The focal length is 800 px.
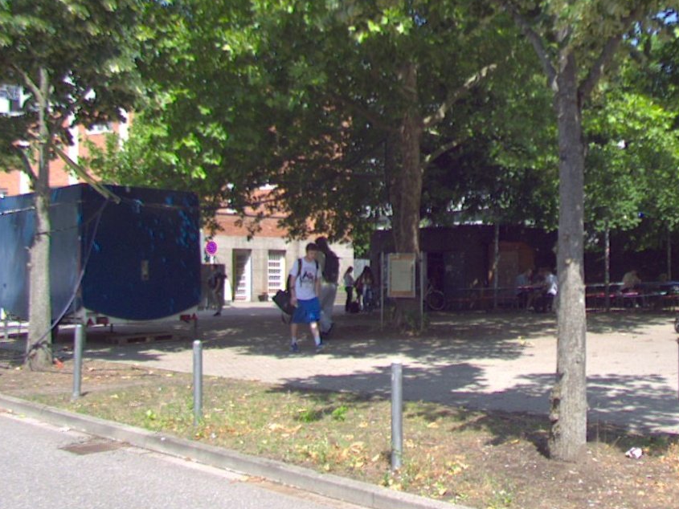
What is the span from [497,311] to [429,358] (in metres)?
12.3

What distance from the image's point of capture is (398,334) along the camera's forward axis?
16.2 meters

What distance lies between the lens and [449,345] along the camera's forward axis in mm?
13647

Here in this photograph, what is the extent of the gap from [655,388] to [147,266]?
10745 mm

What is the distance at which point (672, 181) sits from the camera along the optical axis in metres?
18.3

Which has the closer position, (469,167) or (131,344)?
(131,344)

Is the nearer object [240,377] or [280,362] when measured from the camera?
[240,377]

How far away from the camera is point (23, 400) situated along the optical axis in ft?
32.0

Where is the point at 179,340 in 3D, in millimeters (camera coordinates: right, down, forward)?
(-3143, 1692, 16604)

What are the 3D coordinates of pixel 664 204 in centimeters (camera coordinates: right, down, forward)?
(914, -137, 2158)

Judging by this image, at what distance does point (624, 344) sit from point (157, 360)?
7.55 meters

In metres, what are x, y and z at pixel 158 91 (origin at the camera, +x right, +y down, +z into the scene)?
(-2.76, -2.48, 12.99)

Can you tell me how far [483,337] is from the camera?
14801 millimetres

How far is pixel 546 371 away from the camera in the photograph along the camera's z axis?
9911 mm

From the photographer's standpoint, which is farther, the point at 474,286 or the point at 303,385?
the point at 474,286

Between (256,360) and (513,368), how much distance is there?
4.08m

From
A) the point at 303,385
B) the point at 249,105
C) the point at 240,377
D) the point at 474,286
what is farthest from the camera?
the point at 474,286

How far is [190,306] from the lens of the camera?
16815mm

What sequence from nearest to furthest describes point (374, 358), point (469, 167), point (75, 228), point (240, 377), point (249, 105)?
1. point (240, 377)
2. point (374, 358)
3. point (249, 105)
4. point (75, 228)
5. point (469, 167)

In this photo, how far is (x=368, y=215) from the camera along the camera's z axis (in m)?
29.8

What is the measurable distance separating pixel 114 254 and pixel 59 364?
379 centimetres

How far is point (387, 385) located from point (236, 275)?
1212 inches

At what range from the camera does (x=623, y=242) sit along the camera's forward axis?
93.6 ft
